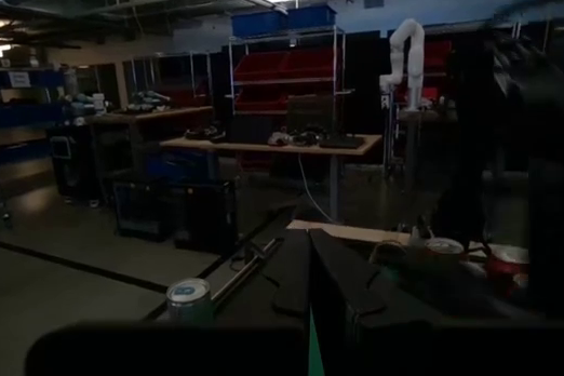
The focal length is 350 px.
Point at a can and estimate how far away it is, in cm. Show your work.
Position in the image: (188, 294)
Opposite edges: (166, 301), (211, 301)
Apparent size = 211 - 166 = 45 px
True size ≈ 5.3 cm
Distance = focal length · true size / apparent size = 350 · 5.3 / 45 = 41.2 cm
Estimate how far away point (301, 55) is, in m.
3.68
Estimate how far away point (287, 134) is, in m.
2.76
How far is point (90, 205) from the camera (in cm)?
386.2
